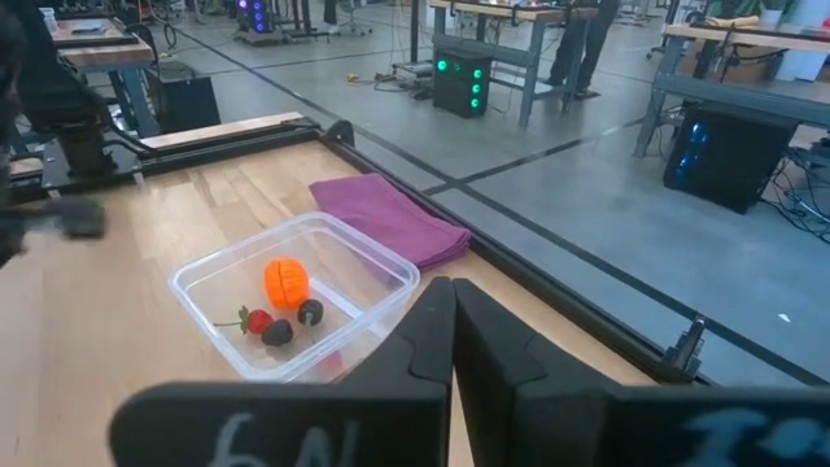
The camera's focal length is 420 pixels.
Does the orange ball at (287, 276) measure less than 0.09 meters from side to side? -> Yes.
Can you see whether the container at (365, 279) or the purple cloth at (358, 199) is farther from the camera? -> The purple cloth.
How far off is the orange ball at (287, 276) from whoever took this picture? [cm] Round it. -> 41 centimeters.
